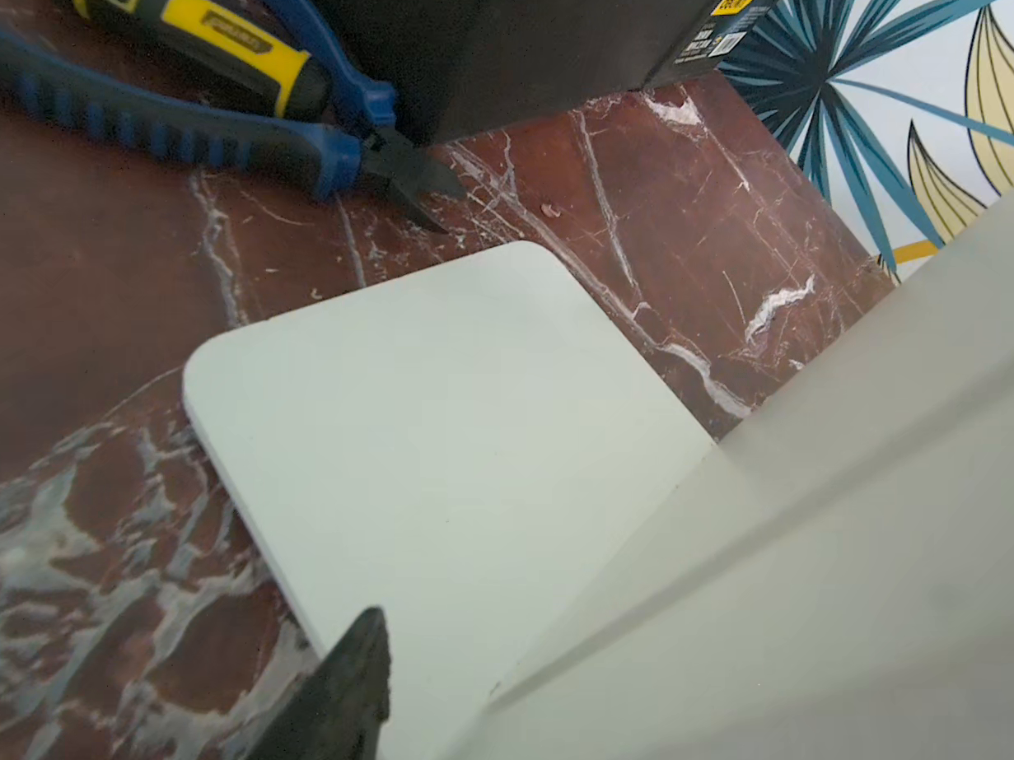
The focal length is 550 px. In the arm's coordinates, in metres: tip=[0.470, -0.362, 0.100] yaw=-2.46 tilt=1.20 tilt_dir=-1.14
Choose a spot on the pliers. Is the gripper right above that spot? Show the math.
Pliers: pixel (147, 110)
Going straight down, the gripper lands at: (393, 674)
Gap right in the image ≈ -0.107 m
Gap up in the image ≈ 0.127 m
Image right, in the arm's axes = (cos(yaw), sin(yaw)) = (cos(-2.46), sin(-2.46)) = (-0.777, -0.630)
Image up, in the arm's axes = (-sin(yaw), cos(yaw)) = (0.630, -0.777)
Move = gap right · image right + gap up · image up = -0.107 · (-0.777, -0.630) + 0.127 · (0.630, -0.777) = (0.163, -0.031) m
Target = tip + move = (0.470, -0.362) + (0.163, -0.031) = (0.633, -0.393) m
Length of the move = √(0.163² + (-0.031)²) = 0.166 m
Lined up (within 0.02 m)? 0.166 ≥ 0.02, so no
